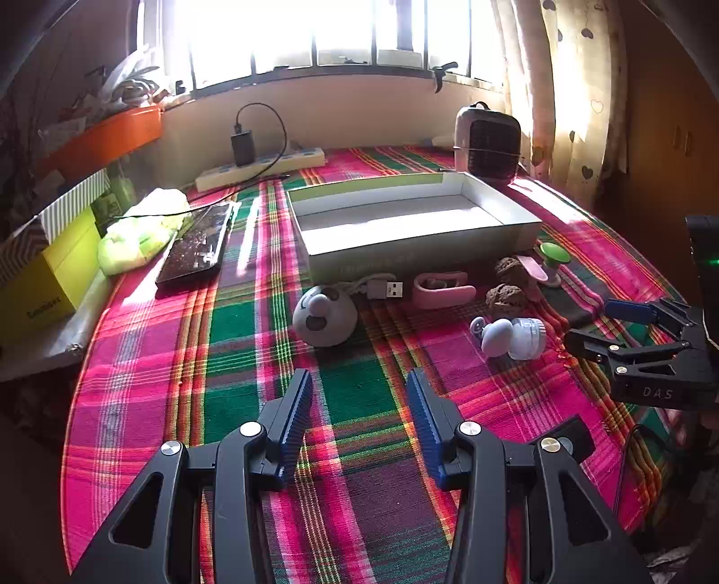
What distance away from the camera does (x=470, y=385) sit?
153mm

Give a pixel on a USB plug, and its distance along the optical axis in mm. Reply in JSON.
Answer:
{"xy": [385, 288], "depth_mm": 202}

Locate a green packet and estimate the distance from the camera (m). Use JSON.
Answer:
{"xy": [139, 234], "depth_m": 0.241}

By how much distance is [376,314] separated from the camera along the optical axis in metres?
0.20

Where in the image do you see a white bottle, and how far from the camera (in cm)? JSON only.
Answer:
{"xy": [517, 336], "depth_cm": 15.2}

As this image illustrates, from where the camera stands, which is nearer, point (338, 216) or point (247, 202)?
point (338, 216)

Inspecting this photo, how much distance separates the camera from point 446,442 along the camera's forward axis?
0.07 meters

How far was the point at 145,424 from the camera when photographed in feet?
0.42

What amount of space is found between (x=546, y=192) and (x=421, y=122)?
1.185 feet

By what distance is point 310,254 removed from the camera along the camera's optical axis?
7.24 inches

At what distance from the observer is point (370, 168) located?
456mm

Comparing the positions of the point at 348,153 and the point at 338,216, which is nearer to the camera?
the point at 338,216

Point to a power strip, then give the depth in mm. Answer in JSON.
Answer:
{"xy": [224, 174], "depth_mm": 435}

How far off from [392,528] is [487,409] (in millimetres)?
84

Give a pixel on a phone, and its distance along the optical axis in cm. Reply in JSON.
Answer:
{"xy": [198, 242], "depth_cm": 26.4}

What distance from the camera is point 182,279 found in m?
0.23

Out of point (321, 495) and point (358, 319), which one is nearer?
point (321, 495)

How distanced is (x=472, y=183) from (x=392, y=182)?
0.369 feet

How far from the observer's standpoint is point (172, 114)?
40.2 centimetres

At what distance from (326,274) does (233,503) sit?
16.5cm

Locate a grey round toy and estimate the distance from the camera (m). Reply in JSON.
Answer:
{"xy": [325, 317], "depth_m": 0.172}

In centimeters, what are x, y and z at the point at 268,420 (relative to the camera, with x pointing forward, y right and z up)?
(8.2, -3.0, -3.8)

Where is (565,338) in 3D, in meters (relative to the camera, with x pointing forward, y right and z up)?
(0.162, 0.152, -0.025)
